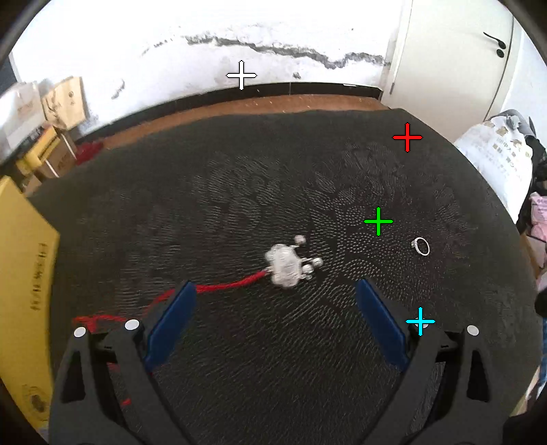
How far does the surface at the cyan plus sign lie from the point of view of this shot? 6.3 centimetres
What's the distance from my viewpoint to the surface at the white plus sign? 110.2 centimetres
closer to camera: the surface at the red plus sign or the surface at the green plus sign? the surface at the green plus sign
